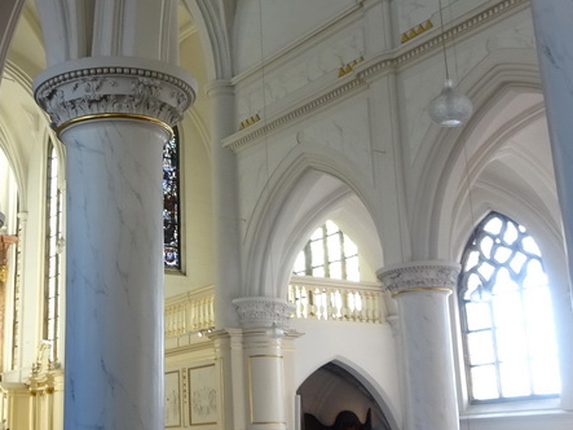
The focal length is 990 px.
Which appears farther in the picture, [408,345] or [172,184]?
[172,184]

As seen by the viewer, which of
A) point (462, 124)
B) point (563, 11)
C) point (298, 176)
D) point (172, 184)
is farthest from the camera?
point (172, 184)

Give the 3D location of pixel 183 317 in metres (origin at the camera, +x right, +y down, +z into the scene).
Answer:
(-2.04, 2.03, 19.33)

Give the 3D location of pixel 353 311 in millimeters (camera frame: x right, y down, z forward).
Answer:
(1332, 1950, 20286)

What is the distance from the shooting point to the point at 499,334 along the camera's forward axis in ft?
68.6

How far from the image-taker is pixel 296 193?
53.4 feet

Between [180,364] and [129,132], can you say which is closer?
[129,132]

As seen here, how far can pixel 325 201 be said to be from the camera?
1743 centimetres

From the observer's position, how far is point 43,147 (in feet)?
84.0

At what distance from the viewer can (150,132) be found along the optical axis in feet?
22.6

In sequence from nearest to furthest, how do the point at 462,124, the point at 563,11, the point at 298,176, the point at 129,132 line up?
the point at 563,11 → the point at 129,132 → the point at 462,124 → the point at 298,176

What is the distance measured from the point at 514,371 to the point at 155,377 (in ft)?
49.7

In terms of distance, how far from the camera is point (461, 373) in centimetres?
2134

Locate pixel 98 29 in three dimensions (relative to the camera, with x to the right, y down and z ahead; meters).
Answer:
(-1.39, -1.38, 7.18)

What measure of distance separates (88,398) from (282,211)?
10.1m

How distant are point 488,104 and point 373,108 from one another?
2030 millimetres

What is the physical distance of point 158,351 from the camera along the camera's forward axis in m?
6.61

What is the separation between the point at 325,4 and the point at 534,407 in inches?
357

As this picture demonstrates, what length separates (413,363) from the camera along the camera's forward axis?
43.7ft

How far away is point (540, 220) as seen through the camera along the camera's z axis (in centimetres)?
1964

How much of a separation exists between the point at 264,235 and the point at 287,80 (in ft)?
8.44

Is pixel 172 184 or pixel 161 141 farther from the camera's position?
pixel 172 184

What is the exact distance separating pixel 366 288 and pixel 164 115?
561 inches
